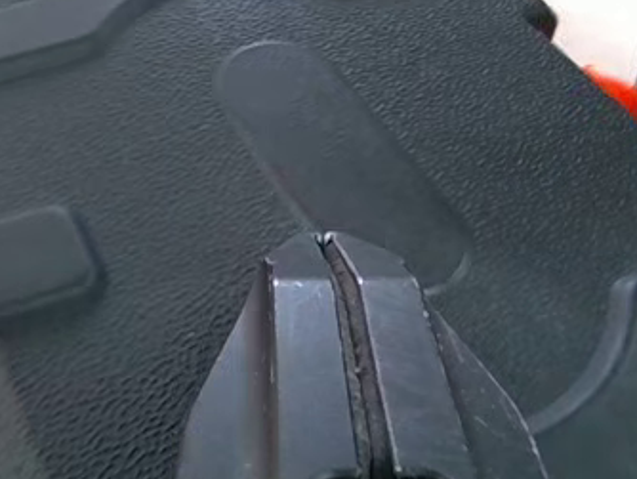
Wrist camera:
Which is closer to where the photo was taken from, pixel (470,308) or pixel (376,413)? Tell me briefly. It looks like pixel (376,413) is nearer.
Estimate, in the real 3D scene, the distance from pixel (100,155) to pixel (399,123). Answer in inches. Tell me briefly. Roughly 2.1 inches in a straight line.
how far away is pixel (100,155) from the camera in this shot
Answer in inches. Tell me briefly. That's 4.9 inches.
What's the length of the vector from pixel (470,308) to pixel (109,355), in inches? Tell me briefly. Roughly 2.1 inches.
